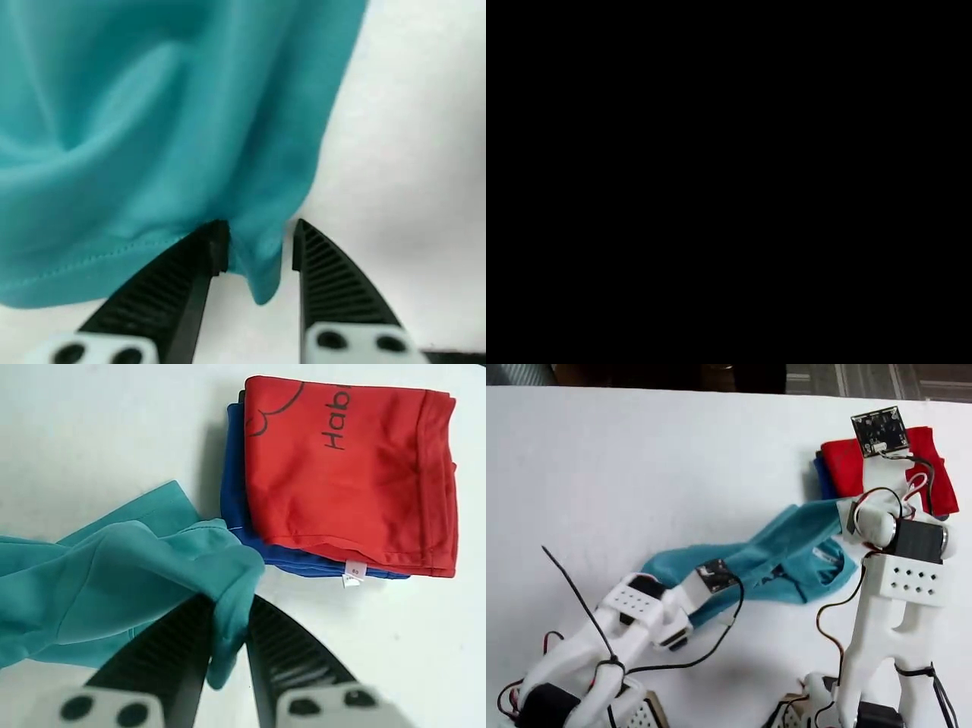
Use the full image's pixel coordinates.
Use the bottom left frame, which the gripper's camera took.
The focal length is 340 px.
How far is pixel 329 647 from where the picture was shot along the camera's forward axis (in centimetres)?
29.9

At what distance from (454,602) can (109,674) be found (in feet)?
1.111

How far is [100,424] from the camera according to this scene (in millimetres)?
288

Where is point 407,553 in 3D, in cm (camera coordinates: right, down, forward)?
(11.1, 0.5, 24.3)

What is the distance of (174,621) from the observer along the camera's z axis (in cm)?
11.3

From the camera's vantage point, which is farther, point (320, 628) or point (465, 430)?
point (465, 430)

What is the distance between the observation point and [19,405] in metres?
0.277

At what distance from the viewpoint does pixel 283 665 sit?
0.091m

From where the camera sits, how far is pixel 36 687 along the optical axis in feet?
0.811

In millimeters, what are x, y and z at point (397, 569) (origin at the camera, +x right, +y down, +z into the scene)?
(107, 16, 247)

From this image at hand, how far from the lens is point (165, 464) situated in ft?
0.968

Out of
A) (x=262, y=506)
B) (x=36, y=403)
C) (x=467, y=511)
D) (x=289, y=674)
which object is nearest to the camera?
(x=289, y=674)

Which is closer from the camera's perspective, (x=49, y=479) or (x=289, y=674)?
(x=289, y=674)

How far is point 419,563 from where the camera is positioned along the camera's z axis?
24.3cm

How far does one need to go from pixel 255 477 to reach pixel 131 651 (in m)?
0.166

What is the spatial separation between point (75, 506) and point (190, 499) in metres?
0.091

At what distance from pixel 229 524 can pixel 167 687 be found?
0.175m
